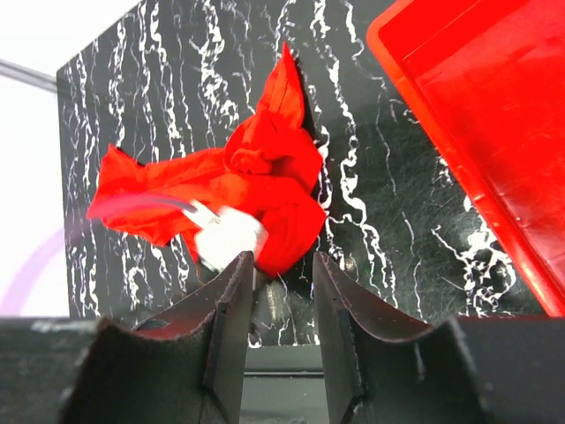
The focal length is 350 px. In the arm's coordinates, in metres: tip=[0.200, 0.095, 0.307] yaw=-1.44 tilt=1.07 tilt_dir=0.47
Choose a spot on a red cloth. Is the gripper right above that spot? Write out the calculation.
Red cloth: at (263, 176)
Going straight down, the gripper lands at: (420, 252)
Error right in the picture: about -0.178 m
Error up in the picture: about 0.101 m
Picture right, in the arm's axes = (cos(yaw), sin(yaw)) = (cos(-1.44), sin(-1.44)) = (0.130, -0.991)
Picture up, in the arm's axes = (-sin(yaw), cos(yaw)) = (0.991, 0.130)
Move = error right * picture right + error up * picture up = -0.178 * (0.130, -0.991) + 0.101 * (0.991, 0.130) = (0.077, 0.190) m
New position = tip + move = (0.200, 0.095) + (0.077, 0.190) = (0.277, 0.285) m
Distance to move = sqrt(0.077^2 + 0.190^2) = 0.205 m
Lined up (within 0.02 m)? 0.205 >= 0.02, so no
